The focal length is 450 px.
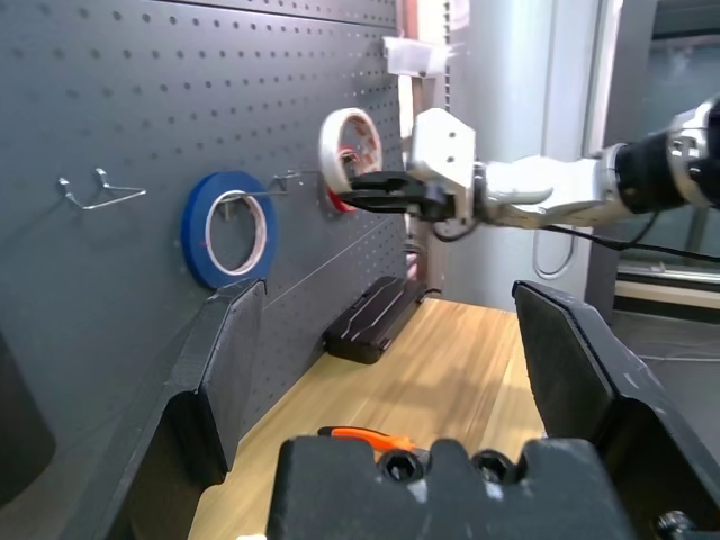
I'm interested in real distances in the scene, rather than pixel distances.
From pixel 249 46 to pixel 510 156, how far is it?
60.0 cm

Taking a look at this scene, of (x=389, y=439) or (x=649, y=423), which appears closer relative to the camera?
(x=649, y=423)

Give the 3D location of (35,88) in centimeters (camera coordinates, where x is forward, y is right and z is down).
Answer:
(27.0, -19.8, -11.1)

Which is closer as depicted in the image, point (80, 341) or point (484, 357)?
point (80, 341)

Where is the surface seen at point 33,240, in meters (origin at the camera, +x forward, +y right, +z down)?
(0.277, -0.205, -0.018)

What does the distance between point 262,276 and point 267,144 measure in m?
0.138

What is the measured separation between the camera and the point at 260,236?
456 mm

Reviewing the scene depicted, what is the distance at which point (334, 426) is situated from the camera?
1.573 feet

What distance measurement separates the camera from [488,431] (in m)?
0.454

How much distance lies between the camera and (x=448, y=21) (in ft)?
2.695

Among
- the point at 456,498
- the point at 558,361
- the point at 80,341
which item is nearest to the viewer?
the point at 456,498

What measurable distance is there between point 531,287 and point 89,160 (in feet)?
1.009

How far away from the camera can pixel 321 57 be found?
1.747 ft

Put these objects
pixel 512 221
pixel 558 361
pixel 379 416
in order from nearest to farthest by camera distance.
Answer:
pixel 558 361 < pixel 512 221 < pixel 379 416

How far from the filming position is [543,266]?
1.046 meters

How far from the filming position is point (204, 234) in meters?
0.383

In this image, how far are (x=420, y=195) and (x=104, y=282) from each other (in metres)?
0.253

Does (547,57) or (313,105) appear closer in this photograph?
(313,105)

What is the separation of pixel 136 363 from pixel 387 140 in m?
0.519

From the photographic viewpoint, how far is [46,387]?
293mm

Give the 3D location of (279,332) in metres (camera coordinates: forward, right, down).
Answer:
(0.515, -0.091, 0.074)

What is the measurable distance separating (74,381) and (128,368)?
1.64 inches

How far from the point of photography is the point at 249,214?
0.445 meters
